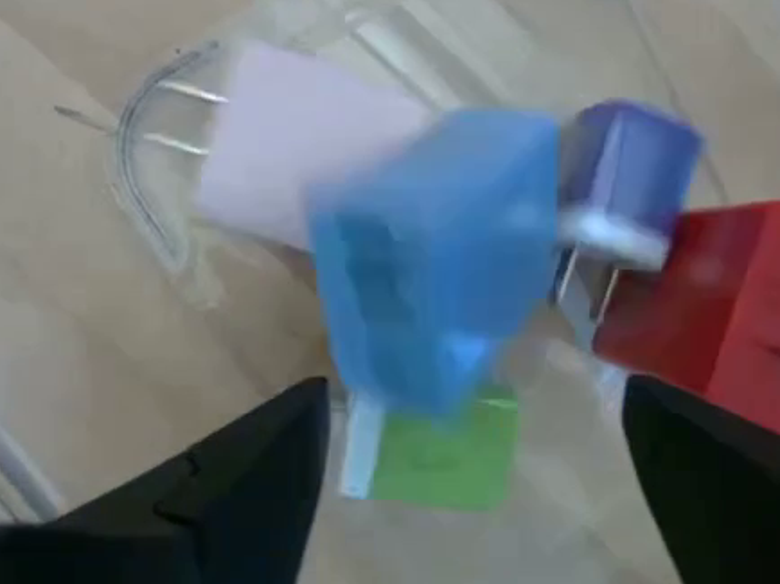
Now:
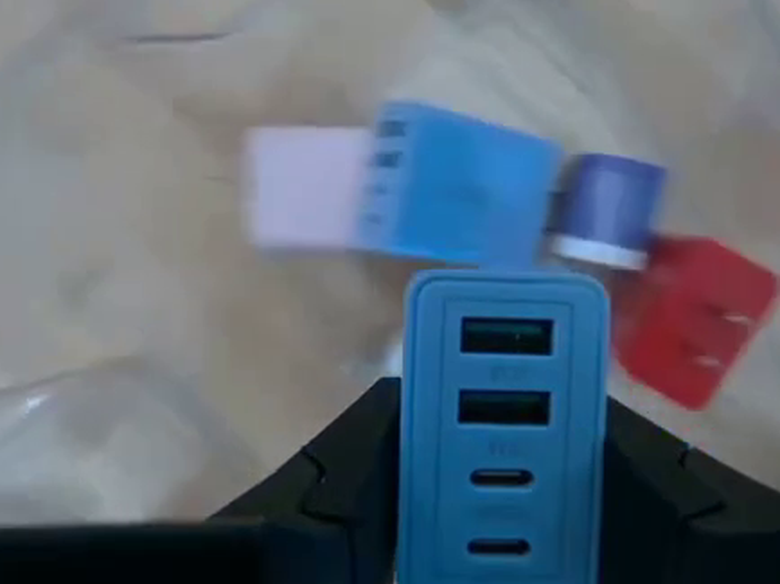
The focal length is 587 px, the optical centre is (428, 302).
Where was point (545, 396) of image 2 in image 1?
moved
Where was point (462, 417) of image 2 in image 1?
moved
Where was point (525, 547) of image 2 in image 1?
moved
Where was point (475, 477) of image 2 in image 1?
moved
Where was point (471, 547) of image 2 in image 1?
moved
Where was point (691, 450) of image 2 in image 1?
on the gripper
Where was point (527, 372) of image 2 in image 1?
moved
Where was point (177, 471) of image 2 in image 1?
out of view
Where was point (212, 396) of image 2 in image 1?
[49, 463]
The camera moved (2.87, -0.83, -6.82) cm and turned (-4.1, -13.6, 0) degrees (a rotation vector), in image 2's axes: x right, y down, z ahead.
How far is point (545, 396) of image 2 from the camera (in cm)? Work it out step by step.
In image 1: it moved, so can't triangulate
Estimated depth ≈ 8.0 cm
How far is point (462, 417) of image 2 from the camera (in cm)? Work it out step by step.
In image 1: it moved, so can't triangulate
Estimated depth ≈ 8.1 cm
